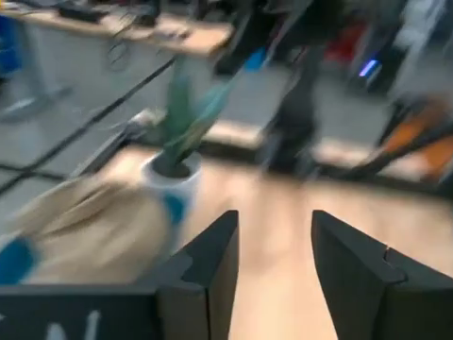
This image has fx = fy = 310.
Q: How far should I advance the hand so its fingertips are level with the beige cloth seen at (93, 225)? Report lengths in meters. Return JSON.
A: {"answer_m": 0.238}
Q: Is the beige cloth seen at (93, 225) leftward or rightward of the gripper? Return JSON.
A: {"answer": "left"}
